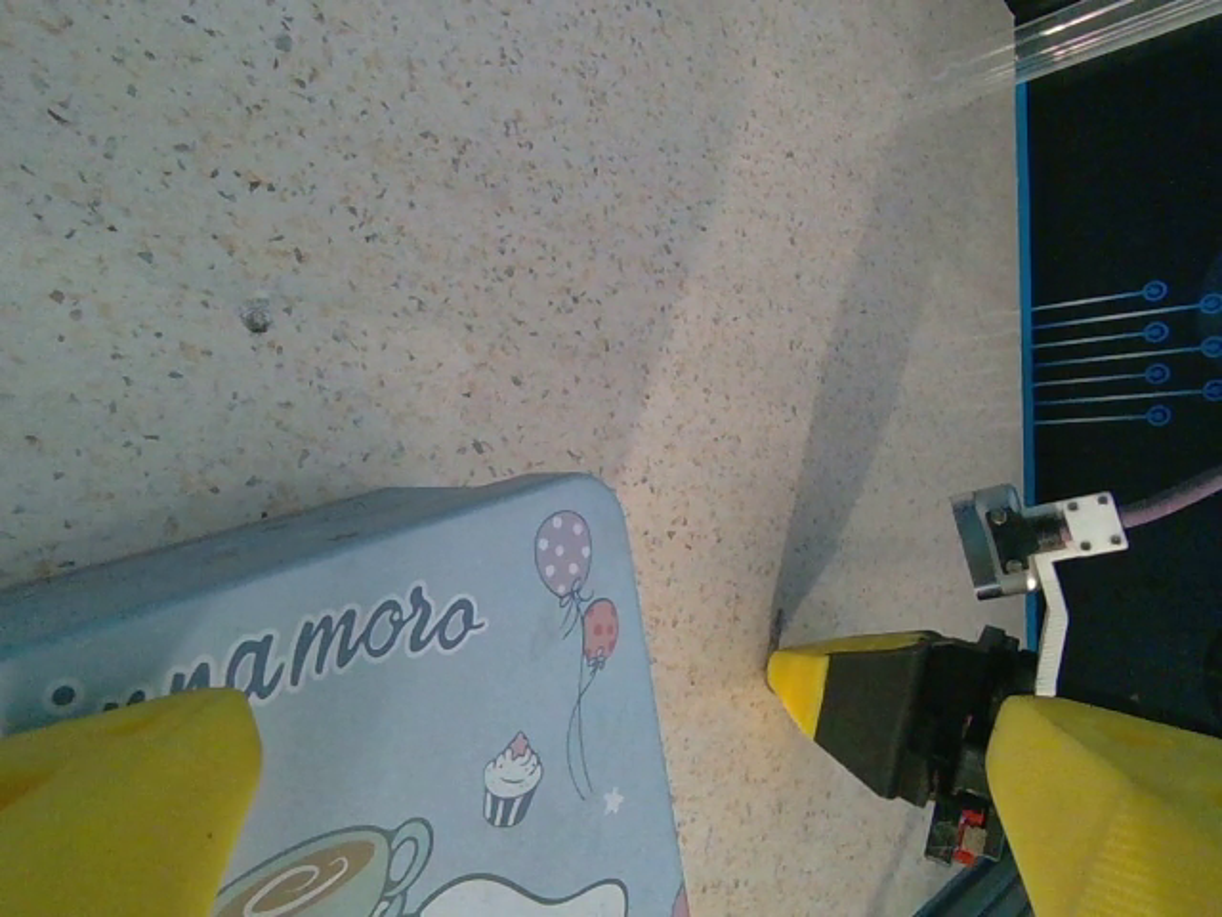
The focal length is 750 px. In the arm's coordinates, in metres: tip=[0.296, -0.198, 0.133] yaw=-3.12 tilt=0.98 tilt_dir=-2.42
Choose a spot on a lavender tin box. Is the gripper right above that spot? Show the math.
Lavender tin box: at (384, 633)
Where the gripper would land: (414, 678)
Error right in the image: about -0.006 m
Error up in the image: about 0.008 m
Image right, in the arm's axes = (cos(yaw), sin(yaw)) = (cos(-3.12), sin(-3.12)) = (-1.000, -0.022)
Image up, in the arm's axes = (-sin(yaw), cos(yaw)) = (0.022, -1.000)
Move = error right * image right + error up * image up = -0.006 * (-1.000, -0.022) + 0.008 * (0.022, -1.000) = (0.006, -0.008) m
Target = tip + move = (0.296, -0.198) + (0.006, -0.008) = (0.302, -0.206) m
Distance to move = sqrt(0.006^2 + (-0.008)^2) = 0.010 m
Lined up (within 0.02 m)? 0.010 < 0.02, so yes
